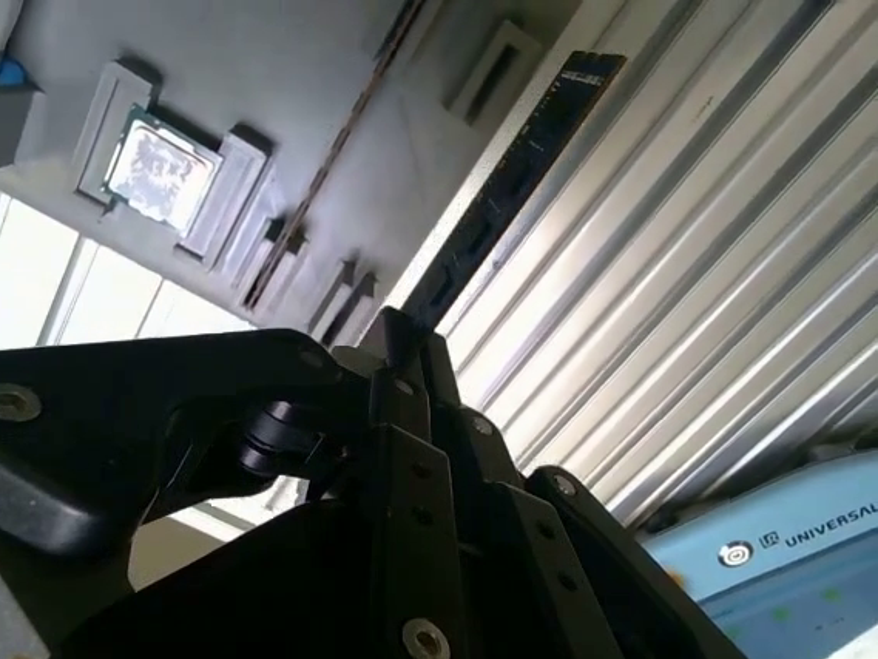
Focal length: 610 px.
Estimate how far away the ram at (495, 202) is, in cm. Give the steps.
Actual span ≈ 7.2 cm
Edges: (415, 317), (600, 54)
Span in pixels = √((600 - 415)² + (317 - 54)²) = 322 px
Distance from the camera = focal length · actual span / span in pixels = 610 · 7.2 / 322 = 13.6 cm
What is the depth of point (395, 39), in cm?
21.5
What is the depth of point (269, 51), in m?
0.23
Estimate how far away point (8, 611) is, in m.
0.06
